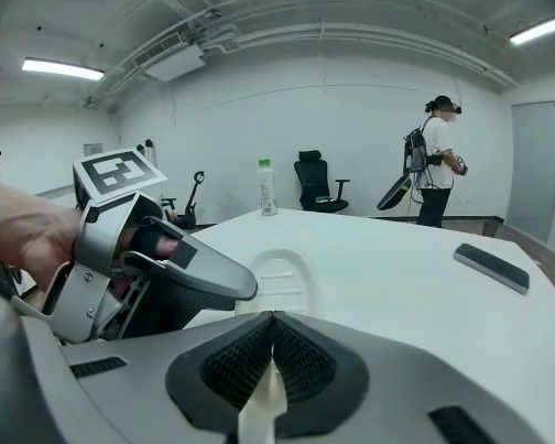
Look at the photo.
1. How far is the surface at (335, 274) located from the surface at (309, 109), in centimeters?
259.3
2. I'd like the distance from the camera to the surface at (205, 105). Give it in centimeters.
232.3
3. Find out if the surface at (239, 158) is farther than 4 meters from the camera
no
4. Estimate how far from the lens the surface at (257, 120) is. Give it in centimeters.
231.2
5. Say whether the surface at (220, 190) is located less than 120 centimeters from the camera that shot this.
no
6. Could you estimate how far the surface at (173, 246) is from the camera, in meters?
0.117
